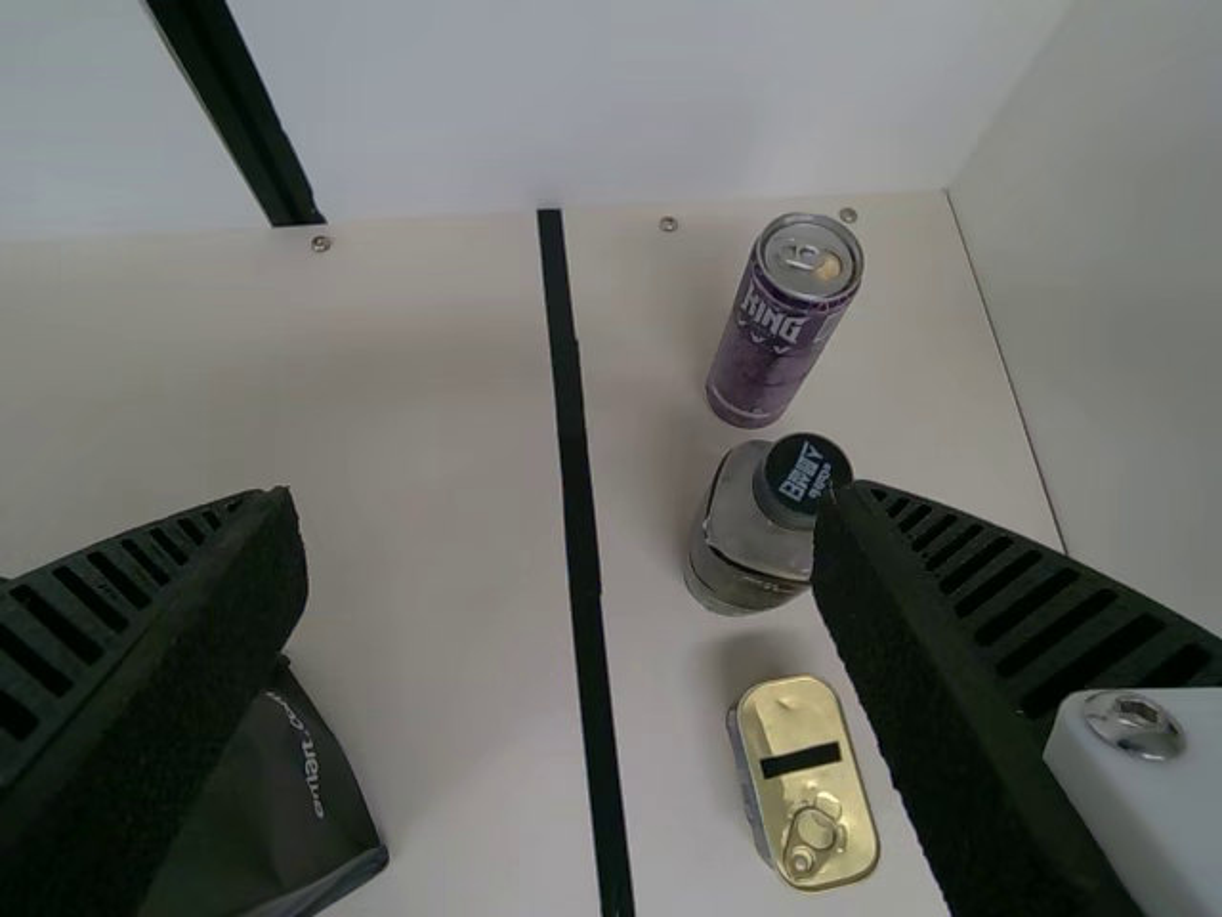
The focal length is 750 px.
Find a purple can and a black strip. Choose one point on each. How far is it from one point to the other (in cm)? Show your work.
Purple can: pixel (799, 285), depth ≈ 36.8 cm
Black strip: pixel (201, 33), depth ≈ 40.4 cm
Gap across the image ≈ 34.8 cm
Depth gap = 40.4 − 36.8 = 3.6 cm
Total distance = √(gap across the image² + depth gap²) = √(34.8² + 3.6²) = 35.0 cm
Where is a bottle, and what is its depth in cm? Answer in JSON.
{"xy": [753, 543], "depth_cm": 34.1}
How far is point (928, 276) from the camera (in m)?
0.556
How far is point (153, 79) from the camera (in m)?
0.427
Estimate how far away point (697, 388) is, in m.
0.511
